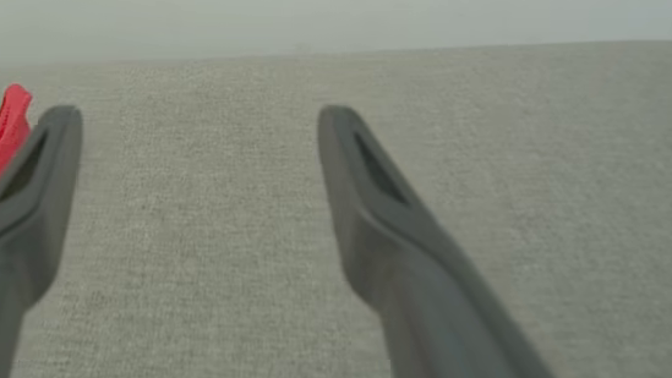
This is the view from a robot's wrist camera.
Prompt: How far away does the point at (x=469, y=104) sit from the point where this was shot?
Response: approximately 0.363 m

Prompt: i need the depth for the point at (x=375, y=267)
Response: approximately 0.086 m

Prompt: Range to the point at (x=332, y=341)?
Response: approximately 0.228 m

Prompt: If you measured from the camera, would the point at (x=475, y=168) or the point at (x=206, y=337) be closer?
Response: the point at (x=206, y=337)

